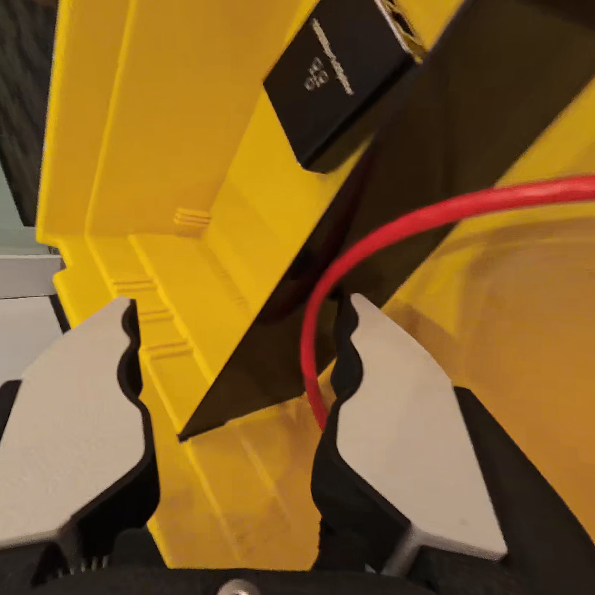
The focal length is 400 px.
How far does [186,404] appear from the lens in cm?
17.5

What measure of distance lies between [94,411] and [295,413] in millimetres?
136

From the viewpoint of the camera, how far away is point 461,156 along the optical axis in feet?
0.40

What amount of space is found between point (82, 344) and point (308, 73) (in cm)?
14.3

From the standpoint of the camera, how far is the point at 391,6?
15.8 cm

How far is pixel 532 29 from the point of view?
0.10 m

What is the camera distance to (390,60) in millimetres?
150

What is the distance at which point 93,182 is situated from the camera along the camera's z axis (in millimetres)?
204

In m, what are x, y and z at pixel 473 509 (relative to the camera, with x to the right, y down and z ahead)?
(0.028, 0.035, 0.067)

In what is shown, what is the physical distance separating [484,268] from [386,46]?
0.09 meters

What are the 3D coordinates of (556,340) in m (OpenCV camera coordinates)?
(0.081, 0.015, 0.140)

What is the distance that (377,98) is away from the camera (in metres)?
0.16

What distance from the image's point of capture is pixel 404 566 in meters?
0.06

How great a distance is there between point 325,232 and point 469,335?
78 millimetres

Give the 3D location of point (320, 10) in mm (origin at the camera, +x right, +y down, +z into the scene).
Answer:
(7, -111, 169)

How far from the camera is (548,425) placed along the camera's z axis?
0.468 feet

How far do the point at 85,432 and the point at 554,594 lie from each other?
3.06 inches
